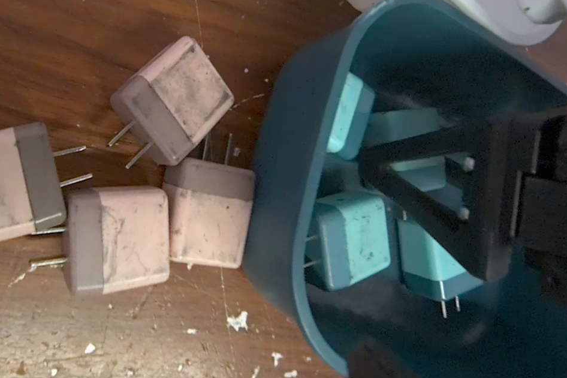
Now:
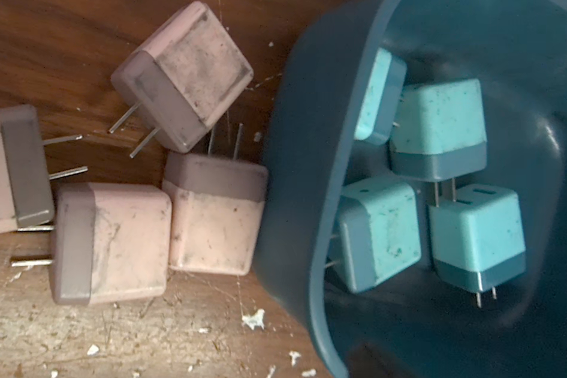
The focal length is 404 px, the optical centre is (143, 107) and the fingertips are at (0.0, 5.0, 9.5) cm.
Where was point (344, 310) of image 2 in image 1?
[322, 310]
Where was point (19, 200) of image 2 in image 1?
[35, 205]
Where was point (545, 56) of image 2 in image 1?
[489, 90]
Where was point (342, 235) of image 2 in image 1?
[321, 236]
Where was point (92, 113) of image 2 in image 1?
[91, 129]
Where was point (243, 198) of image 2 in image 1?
[234, 198]
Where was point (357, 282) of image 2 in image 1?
[334, 280]
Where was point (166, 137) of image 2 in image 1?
[158, 151]
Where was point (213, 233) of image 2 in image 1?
[208, 228]
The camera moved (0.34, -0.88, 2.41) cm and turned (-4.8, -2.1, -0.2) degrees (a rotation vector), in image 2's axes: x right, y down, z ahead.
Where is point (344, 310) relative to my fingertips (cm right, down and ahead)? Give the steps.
In image 1: (322, 310)
Lens distortion: small
Without the rotation = (322, 310) rotated by (4.8, 2.1, 0.2) degrees = (332, 273)
Disparity in y = 273 − 310 = -37 px
Pixels from centre = 273 − 107 = 166 px
Depth = (focal length × move down − pixels from centre × move ahead) / disparity = (404 × (-0.88) − 166 × 2.41) / (-37) = (-355.52 − 400.06) / (-37) = -755.58 / (-37) = 20.4 cm
Right of the camera ≈ 10.2 cm
Down from the camera ≈ 9.5 cm
From the fingertips = (right, down, depth) − fingertips = (10.2, 9.5, 20.4) − (0.0, 5.0, 9.5) = (10.2, 4.5, 10.9) cm
Is that point where the fingertips would close? no
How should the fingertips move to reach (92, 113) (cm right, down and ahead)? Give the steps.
In image 1: (91, 129)
Lens distortion: small
Without the rotation = (91, 129) rotated by (4.8, 2.1, 0.2) degrees = (106, 95)
Disparity in y = 95 − 113 = -18 px
Pixels from centre = 95 − 107 = -12 px
Depth = (focal length × move down − pixels from centre × move ahead) / disparity = (404 × (-0.88) − (-12) × 2.41) / (-18) = (-355.52 − (-28.92)) / (-18) = -326.6 / (-18) = 18.1 cm
Right of the camera = (x − centre x) × depth / focal length = (92 − 143) × 18.1 / 404 = -2.3 cm
Down from the camera = (y − centre y) × depth / focal length = (113 − 107) × 18.1 / 404 = 0.3 cm
From the fingertips = (right, down, depth) − fingertips = (-2.3, 0.3, 18.1) − (0.0, 5.0, 9.5) = (-2.3, -4.7, 8.6) cm
Is that point where the fingertips would close? no
